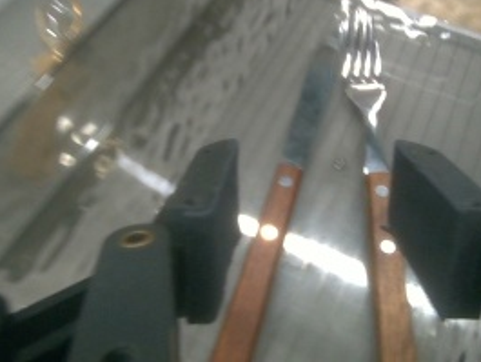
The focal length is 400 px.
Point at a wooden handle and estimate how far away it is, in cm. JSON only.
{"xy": [240, 330], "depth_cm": 17.0}
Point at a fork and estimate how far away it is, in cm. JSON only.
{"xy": [360, 70], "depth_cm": 24.7}
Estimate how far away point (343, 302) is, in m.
0.184
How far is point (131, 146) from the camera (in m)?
0.218
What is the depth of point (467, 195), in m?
0.075
